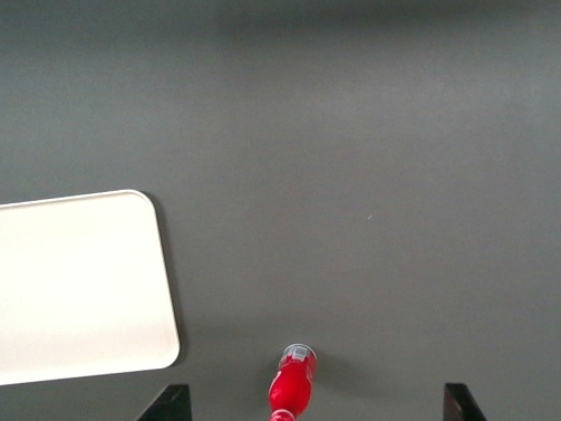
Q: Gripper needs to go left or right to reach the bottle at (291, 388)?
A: left
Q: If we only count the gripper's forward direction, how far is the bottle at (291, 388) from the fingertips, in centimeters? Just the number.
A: 35.0
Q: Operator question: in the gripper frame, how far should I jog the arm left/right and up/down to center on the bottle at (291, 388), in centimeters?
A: left: 5.1 and down: 16.9
